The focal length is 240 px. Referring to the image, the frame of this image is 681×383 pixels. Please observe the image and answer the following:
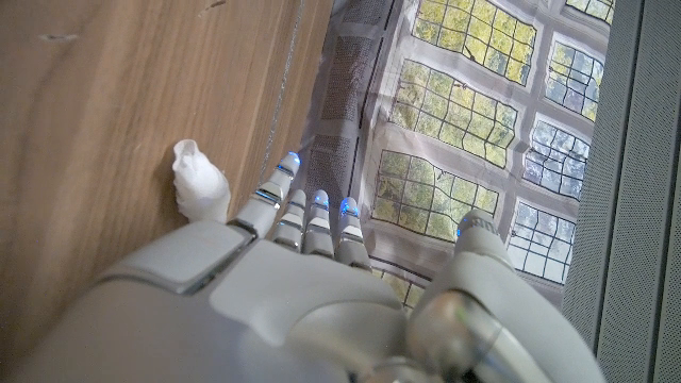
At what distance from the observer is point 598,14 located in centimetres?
69.6

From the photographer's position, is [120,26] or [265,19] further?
[265,19]

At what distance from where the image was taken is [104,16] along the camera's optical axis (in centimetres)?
9.9

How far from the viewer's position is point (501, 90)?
2.095 feet

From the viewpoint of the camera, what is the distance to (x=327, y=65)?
630 millimetres

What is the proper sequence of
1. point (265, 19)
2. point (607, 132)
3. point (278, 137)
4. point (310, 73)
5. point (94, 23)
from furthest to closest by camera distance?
point (607, 132)
point (310, 73)
point (278, 137)
point (265, 19)
point (94, 23)

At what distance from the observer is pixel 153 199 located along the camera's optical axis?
0.493 ft

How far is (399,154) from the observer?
57.3 cm

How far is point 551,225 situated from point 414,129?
18.48 inches

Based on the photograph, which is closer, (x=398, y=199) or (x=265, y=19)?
(x=265, y=19)

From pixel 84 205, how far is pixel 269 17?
9.76 inches

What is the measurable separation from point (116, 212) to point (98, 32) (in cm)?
7.8

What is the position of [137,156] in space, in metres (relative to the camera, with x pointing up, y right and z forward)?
(0.022, -0.115, 0.131)

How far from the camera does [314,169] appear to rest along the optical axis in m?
0.612

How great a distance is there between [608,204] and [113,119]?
187.1 centimetres

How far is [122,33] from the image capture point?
10.8 centimetres

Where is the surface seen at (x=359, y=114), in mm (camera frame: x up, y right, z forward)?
(198, 36, 593)

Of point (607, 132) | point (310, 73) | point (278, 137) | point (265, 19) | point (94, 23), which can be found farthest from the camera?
point (607, 132)

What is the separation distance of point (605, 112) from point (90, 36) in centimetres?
193.9

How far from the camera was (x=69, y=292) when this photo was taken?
0.110 m

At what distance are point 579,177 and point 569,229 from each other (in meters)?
0.146

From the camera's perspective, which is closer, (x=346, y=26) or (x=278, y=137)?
(x=278, y=137)

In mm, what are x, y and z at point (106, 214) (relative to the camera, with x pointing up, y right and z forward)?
(-7, -121, 120)
